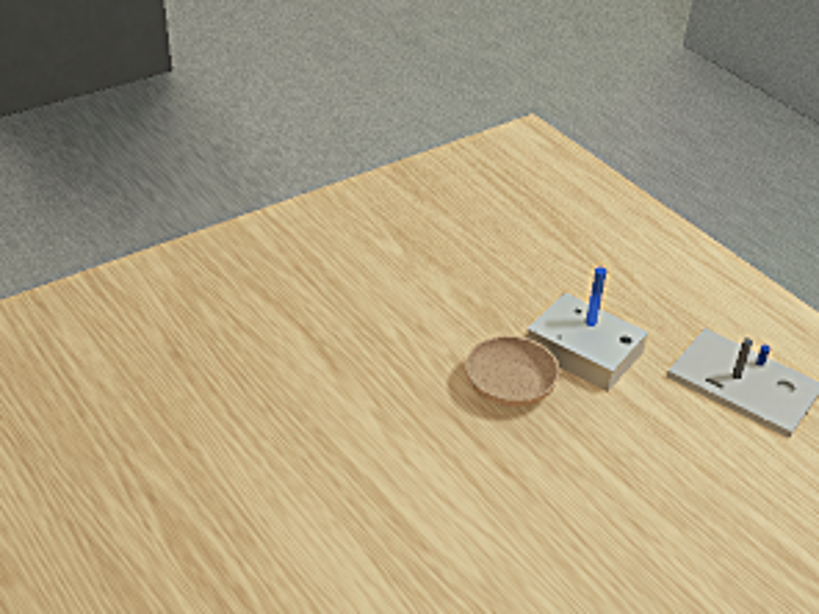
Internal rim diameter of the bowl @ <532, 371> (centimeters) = 9
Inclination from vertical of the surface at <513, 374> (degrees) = 88
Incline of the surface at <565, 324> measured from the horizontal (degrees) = 1
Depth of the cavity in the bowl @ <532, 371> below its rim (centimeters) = 2
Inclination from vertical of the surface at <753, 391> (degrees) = 89
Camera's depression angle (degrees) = 40
